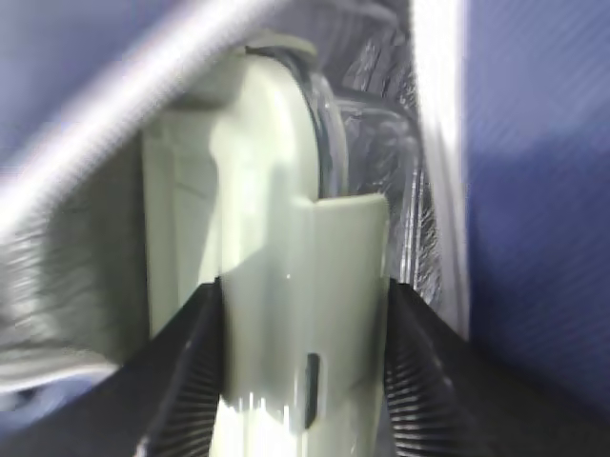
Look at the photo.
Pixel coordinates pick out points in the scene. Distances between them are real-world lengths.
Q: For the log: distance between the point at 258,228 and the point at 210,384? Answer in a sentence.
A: My estimate is 33 mm.
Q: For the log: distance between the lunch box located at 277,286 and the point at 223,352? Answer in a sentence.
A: My estimate is 25 mm.
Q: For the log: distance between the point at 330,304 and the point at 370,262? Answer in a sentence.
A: My estimate is 12 mm.
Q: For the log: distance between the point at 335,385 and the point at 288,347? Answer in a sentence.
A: My estimate is 13 mm.
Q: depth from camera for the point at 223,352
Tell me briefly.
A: 106 mm or so.
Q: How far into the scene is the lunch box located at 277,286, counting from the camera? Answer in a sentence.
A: It's 93 mm away.
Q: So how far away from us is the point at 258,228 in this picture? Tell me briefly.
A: 94 mm.
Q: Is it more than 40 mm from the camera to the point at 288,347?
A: yes
